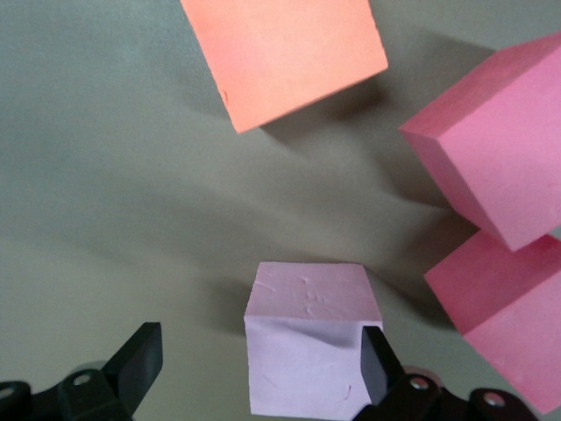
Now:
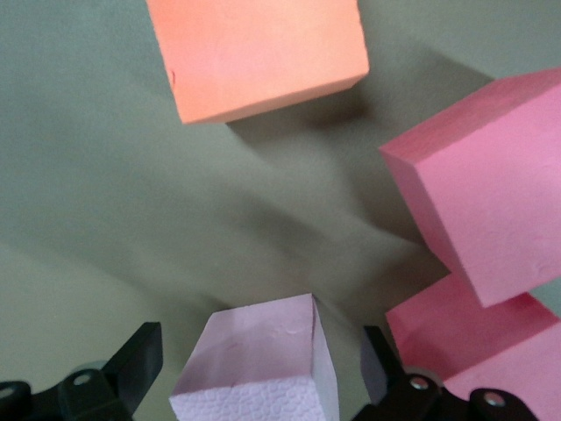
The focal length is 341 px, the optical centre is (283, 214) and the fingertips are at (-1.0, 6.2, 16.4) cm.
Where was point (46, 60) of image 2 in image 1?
[97, 97]
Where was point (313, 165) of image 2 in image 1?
[341, 152]
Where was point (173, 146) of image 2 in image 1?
[216, 154]
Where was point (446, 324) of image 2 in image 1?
[481, 274]
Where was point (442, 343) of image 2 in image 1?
[478, 290]
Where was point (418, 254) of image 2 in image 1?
[448, 218]
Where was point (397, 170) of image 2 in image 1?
[419, 145]
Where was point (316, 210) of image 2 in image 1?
[349, 192]
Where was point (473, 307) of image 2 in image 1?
[503, 254]
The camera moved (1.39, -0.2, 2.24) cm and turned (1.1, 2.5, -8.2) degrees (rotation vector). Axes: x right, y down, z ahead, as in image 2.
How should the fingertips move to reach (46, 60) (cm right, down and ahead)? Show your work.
In image 1: (97, 97)
Lens distortion: small
Corrected for the turn = (97, 97) rotated by (-1.1, -2.5, 8.2) degrees = (97, 75)
Disparity in x = 97 - 46 = 51 px
Pixels from centre = 97 - 283 = -186 px
Depth = (focal length * move right - pixels from centre * move ahead) / disparity = (341 * 1.39 - (-186) * 2.24) / 51 = (473.99 - (-416.64)) / 51 = 890.63 / 51 = 17.5 cm
Right of the camera ≈ -12.3 cm
Down from the camera ≈ -8.0 cm
Offset = (right, down, depth) - fingertips = (-12.3, -8.0, 17.5) - (-1.0, 6.2, 16.4) = (-11.3, -14.2, 1.1) cm
Would closing now pinch that exact spot? no
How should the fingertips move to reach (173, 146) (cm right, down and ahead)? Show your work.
In image 1: (216, 154)
Lens distortion: small
Corrected for the turn = (216, 154) rotated by (-1.1, -2.5, 8.2) degrees = (210, 150)
Disparity in x = 210 - 173 = 37 px
Pixels from centre = 210 - 283 = -73 px
Depth = (focal length * move right - pixels from centre * move ahead) / disparity = (341 * 1.39 - (-73) * 2.24) / 37 = (473.99 - (-163.52)) / 37 = 637.51 / 37 = 17.2 cm
Right of the camera = (x - centre x) * depth / focal length = (173 - 283) * 17.2 / 341 = -5.5 cm
Down from the camera = (y - centre y) * depth / focal length = (146 - 214) * 17.2 / 341 = -3.4 cm
Offset = (right, down, depth) - fingertips = (-5.5, -3.4, 17.2) - (-1.0, 6.2, 16.4) = (-4.5, -9.6, 0.8) cm
Would closing now pinch that exact spot? no
